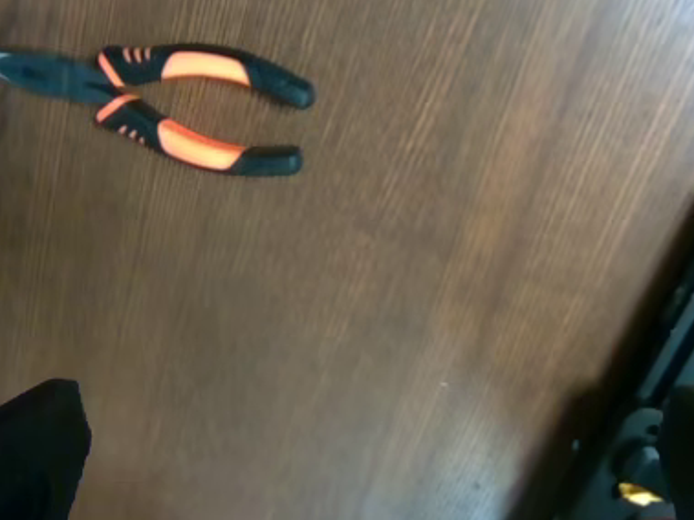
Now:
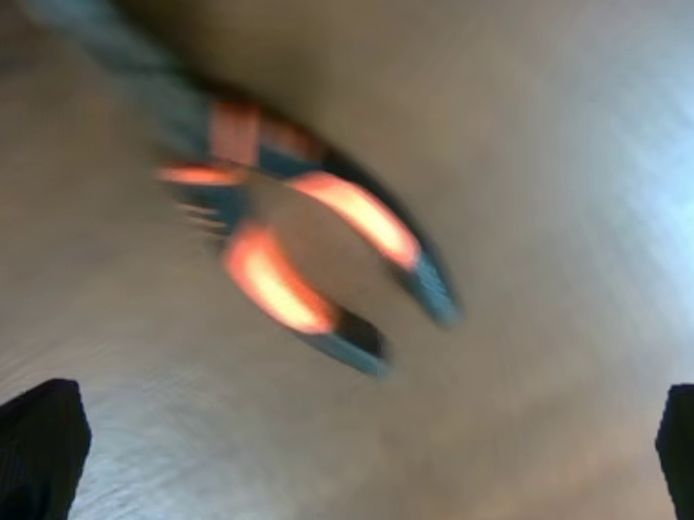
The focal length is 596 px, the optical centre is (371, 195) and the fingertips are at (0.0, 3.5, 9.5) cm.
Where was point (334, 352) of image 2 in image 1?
[259, 171]
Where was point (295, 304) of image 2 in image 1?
[218, 154]
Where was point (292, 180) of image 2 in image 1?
[161, 75]
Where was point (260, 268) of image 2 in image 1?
[180, 144]
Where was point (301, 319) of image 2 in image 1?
[227, 161]
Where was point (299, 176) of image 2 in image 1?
[161, 70]
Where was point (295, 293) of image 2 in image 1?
[213, 148]
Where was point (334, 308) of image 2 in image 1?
[244, 144]
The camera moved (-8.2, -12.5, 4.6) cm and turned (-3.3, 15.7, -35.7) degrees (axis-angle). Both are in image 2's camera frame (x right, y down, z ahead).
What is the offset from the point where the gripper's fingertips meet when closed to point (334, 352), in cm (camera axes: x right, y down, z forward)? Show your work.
Same point in image 1: (259, 171)
Lens distortion: small
Without the rotation = (259, 171) rotated by (3.3, -15.7, 35.7) degrees = (137, 16)
Parallax in y = 16 - 352 = -336 px
Pixels from centre = 16 - 195 = -179 px
Depth = (focal length * move down - pixels from centre * move ahead) / parallax = (596 * (-12.5) - (-179) * 4.6) / (-336) = (-7450 - (-823.4)) / (-336) = -6626.6 / (-336) = 19.7 cm
Right of the camera = (x - centre x) * depth / focal length = (334 - 371) * 19.7 / 596 = -1.2 cm
Down from the camera = (y - centre y) * depth / focal length = (352 - 195) * 19.7 / 596 = 5.2 cm
Offset = (right, down, depth) - fingertips = (-1.2, 5.2, 19.7) - (0.0, 3.5, 9.5) = (-1.2, 1.7, 10.2) cm
Between the fingers? no
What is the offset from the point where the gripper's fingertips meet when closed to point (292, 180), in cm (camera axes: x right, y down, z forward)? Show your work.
Same point in image 1: (161, 75)
Lens distortion: small
Without the rotation = (161, 75) rotated by (3.3, -15.7, 35.7) degrees = (103, -146)
Parallax in y = -146 - 180 = -326 px
Pixels from centre = -146 - 195 = -341 px
Depth = (focal length * move down - pixels from centre * move ahead) / parallax = (596 * (-12.5) - (-341) * 4.6) / (-326) = (-7450 - (-1568.6)) / (-326) = -5881.4 / (-326) = 18.0 cm
Right of the camera = (x - centre x) * depth / focal length = (292 - 371) * 18.0 / 596 = -2.4 cm
Down from the camera = (y - centre y) * depth / focal length = (180 - 195) * 18.0 / 596 = -0.5 cm
Offset = (right, down, depth) - fingertips = (-2.4, -0.5, 18.0) - (0.0, 3.5, 9.5) = (-2.4, -4.0, 8.5) cm
Between the fingers? no
